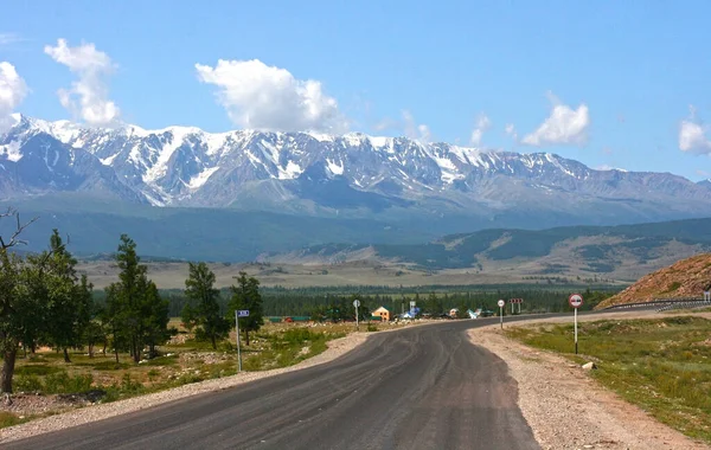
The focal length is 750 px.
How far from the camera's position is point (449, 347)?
48.3m

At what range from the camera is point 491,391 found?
26.7 metres

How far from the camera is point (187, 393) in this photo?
2875cm

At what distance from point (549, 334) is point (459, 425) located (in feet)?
162

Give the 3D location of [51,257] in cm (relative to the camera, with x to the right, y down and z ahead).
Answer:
(-1511, 162, 3731)

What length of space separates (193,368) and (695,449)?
51.3 m

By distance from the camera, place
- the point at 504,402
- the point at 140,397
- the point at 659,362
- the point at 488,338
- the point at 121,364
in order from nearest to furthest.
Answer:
the point at 504,402, the point at 140,397, the point at 659,362, the point at 488,338, the point at 121,364

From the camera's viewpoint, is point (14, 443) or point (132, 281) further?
point (132, 281)

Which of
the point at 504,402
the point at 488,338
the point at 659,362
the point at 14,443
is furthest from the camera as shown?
the point at 488,338

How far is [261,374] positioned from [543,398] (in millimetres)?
15130

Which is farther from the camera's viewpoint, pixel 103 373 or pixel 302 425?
pixel 103 373

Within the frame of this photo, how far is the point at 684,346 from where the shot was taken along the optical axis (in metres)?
54.7

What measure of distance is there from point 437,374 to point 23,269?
792 inches

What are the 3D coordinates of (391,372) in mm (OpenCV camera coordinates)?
(1614, 6589, 33531)

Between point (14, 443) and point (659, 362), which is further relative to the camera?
point (659, 362)

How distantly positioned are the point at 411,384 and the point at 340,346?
26.1 metres

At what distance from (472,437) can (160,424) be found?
8.93 m

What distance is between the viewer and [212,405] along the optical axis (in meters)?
24.7

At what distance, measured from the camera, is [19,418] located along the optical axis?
26078 millimetres

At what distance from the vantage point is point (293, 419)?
21.3 m

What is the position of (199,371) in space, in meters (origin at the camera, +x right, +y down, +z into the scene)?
(-11.93, 11.21, 57.50)

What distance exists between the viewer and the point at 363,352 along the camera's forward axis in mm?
46719

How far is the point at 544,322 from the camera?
79250mm
